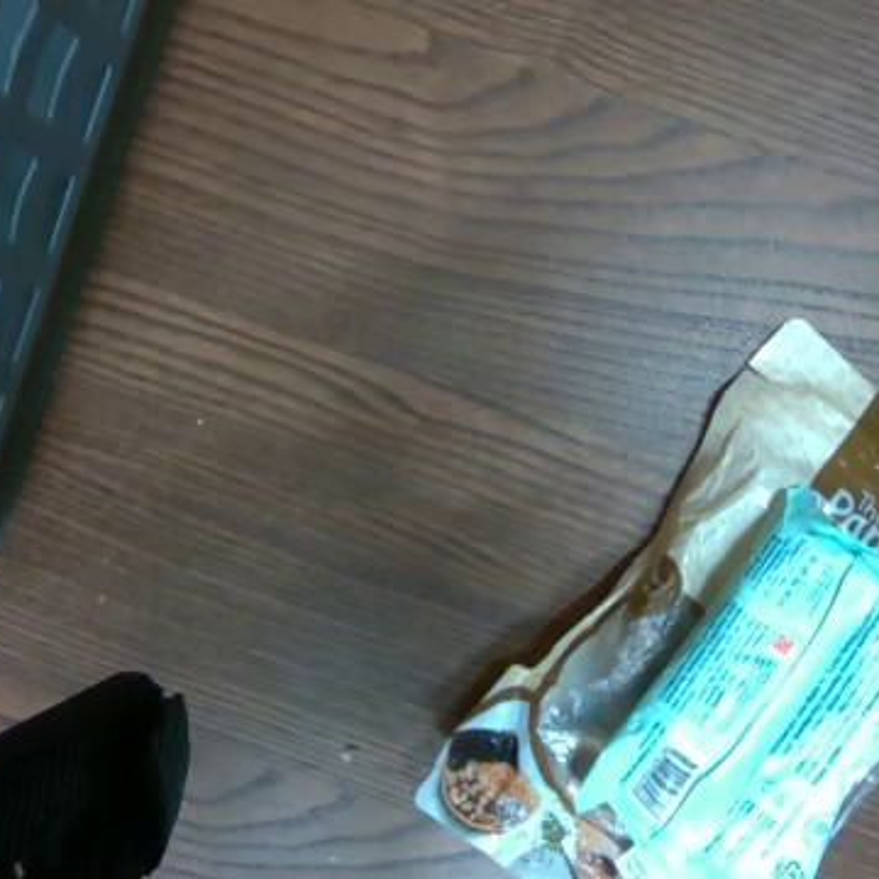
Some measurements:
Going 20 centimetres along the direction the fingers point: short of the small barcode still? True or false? false
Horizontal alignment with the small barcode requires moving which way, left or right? right
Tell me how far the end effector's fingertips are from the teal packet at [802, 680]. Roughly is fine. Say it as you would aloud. eighteen centimetres
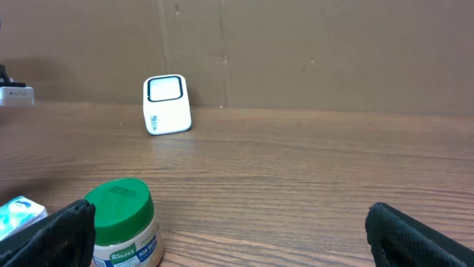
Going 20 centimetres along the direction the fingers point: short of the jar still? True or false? false
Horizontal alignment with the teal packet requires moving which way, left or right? left
